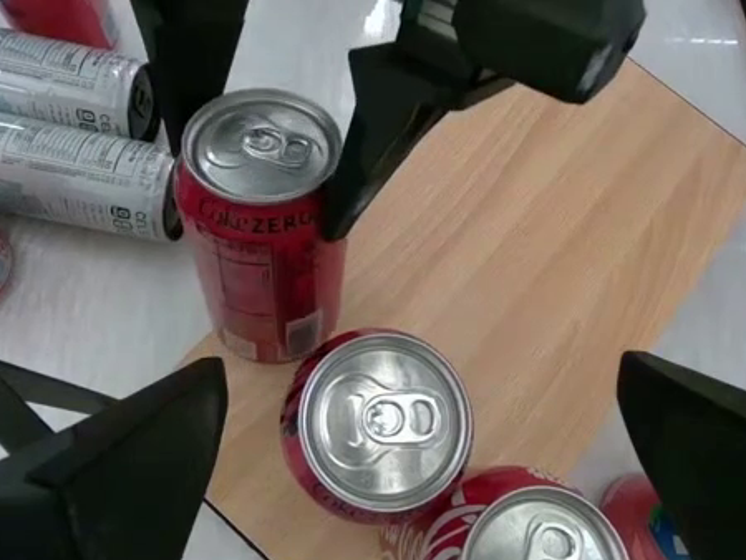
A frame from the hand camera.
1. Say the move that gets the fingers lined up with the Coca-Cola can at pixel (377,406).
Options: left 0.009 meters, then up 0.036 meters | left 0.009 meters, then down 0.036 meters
left 0.009 meters, then down 0.036 meters
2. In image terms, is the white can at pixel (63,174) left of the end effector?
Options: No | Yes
Yes
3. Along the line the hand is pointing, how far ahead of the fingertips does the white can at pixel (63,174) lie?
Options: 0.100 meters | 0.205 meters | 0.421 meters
0.205 meters
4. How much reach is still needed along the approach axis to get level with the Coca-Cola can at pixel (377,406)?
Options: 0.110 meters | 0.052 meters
0.052 meters
